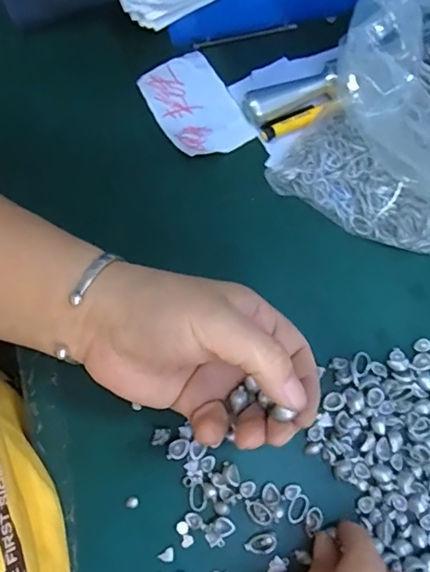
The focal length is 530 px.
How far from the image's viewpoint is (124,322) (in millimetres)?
233

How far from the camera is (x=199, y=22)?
13.99 inches

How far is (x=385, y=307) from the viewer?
0.324m

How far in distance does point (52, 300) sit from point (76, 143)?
0.157 meters

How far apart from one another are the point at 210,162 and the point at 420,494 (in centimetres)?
23.7

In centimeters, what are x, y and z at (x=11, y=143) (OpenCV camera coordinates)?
(-13.2, -9.3, 34.9)

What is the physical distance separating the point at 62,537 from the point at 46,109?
0.877 ft

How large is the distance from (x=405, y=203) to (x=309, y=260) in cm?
6.7

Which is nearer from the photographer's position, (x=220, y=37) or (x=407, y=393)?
(x=407, y=393)

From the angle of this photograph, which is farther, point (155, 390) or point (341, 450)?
point (341, 450)

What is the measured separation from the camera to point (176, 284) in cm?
23.8

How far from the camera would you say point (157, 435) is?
29.9 cm

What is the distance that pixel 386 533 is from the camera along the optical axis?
285 mm

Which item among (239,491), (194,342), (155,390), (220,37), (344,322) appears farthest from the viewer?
(220,37)

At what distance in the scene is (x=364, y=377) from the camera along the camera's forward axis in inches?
12.14

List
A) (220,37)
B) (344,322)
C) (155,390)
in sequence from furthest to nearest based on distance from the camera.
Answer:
1. (220,37)
2. (344,322)
3. (155,390)

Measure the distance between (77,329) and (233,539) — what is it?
0.148m

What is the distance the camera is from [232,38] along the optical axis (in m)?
0.372

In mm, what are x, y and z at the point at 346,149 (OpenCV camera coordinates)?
(82, -85, 333)

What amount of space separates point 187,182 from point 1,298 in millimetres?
149

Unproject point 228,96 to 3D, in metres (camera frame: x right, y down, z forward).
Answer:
(0.009, -0.128, 0.362)

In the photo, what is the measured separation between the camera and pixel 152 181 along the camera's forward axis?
0.350 meters

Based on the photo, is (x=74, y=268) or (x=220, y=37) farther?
(x=220, y=37)
